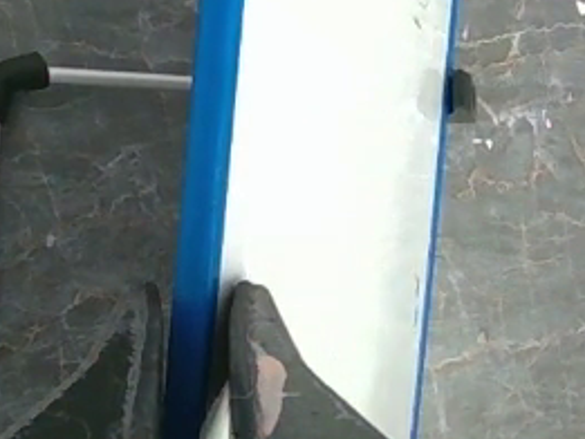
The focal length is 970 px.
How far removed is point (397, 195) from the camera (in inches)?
10.62

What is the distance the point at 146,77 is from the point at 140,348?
202mm

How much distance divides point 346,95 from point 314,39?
0.101 ft

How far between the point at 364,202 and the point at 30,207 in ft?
0.367

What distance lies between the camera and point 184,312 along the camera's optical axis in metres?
0.130

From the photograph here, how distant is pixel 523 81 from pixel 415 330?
118 mm

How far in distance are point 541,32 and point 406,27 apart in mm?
145

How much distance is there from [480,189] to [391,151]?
0.414ft

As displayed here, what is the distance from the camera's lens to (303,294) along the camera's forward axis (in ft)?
0.598

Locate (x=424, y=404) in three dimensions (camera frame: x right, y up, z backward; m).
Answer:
(0.048, -0.068, -0.368)

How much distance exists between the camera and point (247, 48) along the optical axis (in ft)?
0.442

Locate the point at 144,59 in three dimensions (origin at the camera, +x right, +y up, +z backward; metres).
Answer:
(-0.048, 0.051, -0.306)

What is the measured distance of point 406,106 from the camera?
274mm

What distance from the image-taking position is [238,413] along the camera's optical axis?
9.4 cm

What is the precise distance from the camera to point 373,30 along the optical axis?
22.2cm

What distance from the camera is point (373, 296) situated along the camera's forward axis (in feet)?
0.817

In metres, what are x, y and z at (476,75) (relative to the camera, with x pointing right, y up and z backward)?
(0.069, 0.055, -0.374)

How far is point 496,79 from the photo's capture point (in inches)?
14.93
